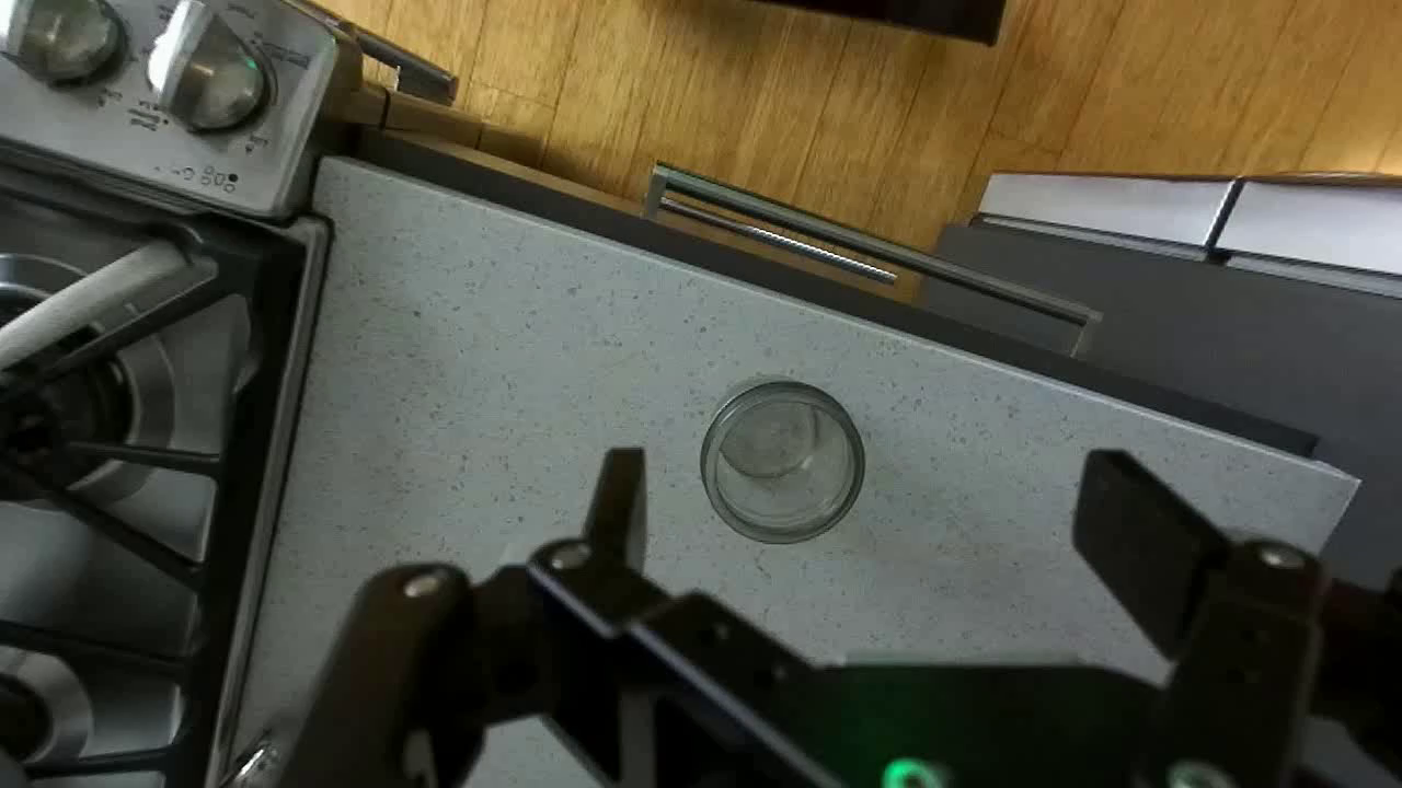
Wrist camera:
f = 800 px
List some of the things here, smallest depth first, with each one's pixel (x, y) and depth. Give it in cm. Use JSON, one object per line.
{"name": "stainless steel gas stove", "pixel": [161, 268], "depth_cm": 40.9}
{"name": "clear glass cup", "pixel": [782, 461], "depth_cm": 49.7}
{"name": "dark gray cabinet", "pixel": [1325, 362], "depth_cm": 60.1}

